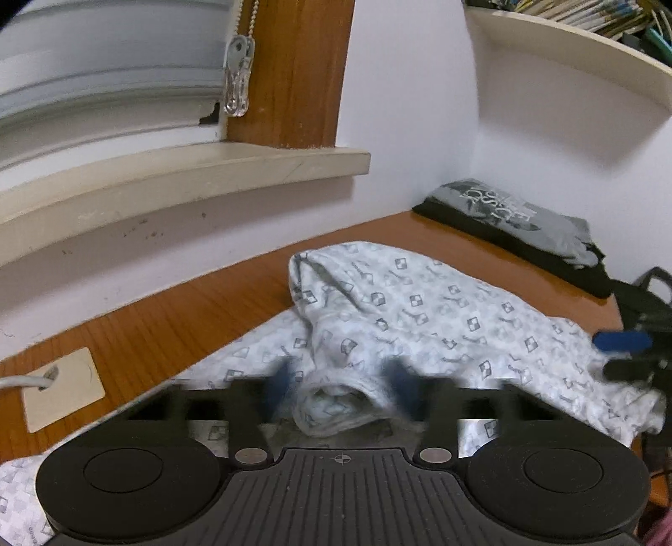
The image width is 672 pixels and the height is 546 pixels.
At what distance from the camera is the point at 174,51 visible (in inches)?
8.24

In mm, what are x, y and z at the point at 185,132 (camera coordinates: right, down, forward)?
(-178, -170, 289)

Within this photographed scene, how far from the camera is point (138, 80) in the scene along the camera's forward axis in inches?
7.77

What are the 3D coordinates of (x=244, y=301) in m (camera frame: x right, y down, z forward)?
(-0.085, 0.014, 0.257)

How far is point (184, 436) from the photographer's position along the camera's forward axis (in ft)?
0.209

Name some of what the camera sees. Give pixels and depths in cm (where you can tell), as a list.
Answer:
- black bag (644, 287)
- wall plate (63, 390)
- desk (159, 323): 21.4 cm
- cloth (441, 311)
- sill (209, 177): 20.9 cm

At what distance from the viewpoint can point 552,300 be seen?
35.8 centimetres

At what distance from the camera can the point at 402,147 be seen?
1.545 ft

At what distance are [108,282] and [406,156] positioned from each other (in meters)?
0.463

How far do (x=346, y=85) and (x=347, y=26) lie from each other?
3.10 inches

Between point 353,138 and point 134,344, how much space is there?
13.09 inches

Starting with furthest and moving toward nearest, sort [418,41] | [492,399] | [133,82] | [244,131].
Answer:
[418,41]
[244,131]
[133,82]
[492,399]

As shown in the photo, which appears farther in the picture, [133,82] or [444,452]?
[133,82]

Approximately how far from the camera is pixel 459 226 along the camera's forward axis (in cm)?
52.8

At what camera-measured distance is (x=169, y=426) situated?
0.066m

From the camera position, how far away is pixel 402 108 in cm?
42.3

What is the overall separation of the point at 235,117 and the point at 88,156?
168mm

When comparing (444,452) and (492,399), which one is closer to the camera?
(444,452)
